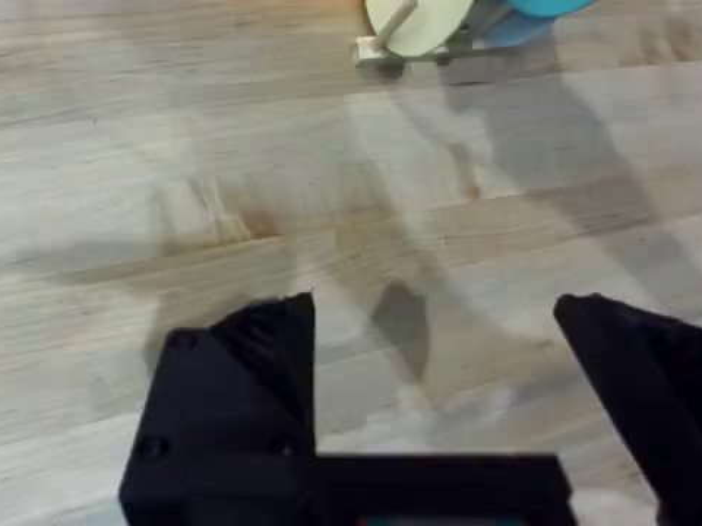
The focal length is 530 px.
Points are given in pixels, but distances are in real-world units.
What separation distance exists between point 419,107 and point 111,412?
11.74 inches

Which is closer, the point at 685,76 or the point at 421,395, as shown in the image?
the point at 421,395

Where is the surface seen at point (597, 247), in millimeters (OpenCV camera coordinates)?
(202, -12, 452)

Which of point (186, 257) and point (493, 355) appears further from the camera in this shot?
point (493, 355)

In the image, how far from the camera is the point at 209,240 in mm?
341

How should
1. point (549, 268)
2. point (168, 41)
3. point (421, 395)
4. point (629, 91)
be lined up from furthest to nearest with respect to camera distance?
point (629, 91) → point (549, 268) → point (421, 395) → point (168, 41)

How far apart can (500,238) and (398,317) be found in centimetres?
10.6

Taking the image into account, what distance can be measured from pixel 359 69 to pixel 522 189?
159 millimetres

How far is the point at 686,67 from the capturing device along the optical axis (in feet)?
1.643

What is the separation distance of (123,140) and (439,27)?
0.679 feet

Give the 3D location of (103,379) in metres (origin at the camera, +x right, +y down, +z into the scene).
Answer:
(-0.150, 0.071, 0.314)

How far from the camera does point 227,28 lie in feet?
1.164

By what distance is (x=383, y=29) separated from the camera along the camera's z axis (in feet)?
1.170

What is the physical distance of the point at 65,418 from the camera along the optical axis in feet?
1.000

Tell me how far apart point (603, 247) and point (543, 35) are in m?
0.180

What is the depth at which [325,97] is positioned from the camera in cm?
37.6

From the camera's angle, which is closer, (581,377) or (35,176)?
(35,176)

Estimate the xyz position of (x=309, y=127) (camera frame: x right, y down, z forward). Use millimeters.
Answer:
(-29, -94, 371)

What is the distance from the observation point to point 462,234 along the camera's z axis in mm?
409

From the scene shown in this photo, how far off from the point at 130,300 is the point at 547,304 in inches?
12.25

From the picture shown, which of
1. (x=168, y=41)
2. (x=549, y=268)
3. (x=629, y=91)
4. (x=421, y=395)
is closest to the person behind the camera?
(x=168, y=41)

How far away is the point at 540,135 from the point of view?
1.443ft

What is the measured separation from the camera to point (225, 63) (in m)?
0.353
